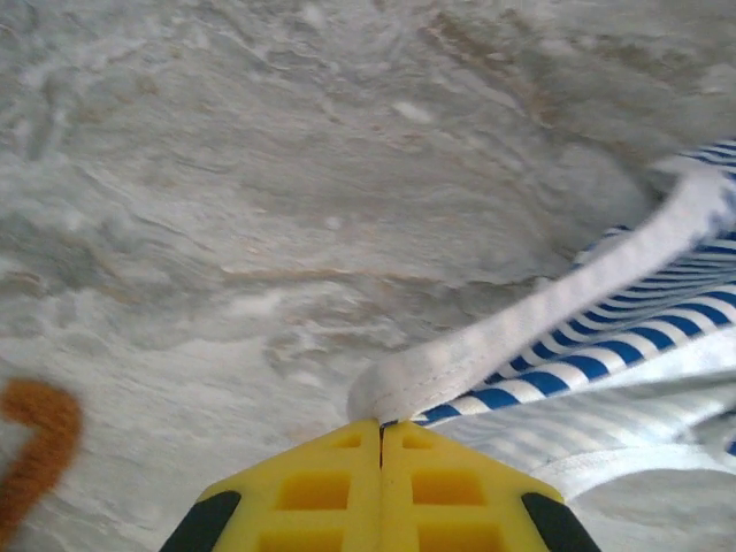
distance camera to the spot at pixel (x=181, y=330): 30.9 cm.
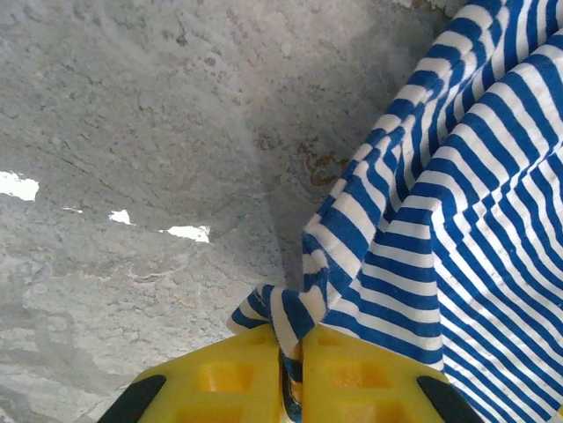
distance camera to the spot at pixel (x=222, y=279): 12.4 cm.
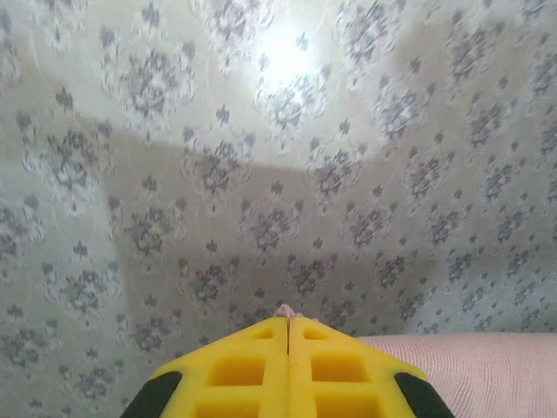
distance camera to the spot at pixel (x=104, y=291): 32.7 cm.
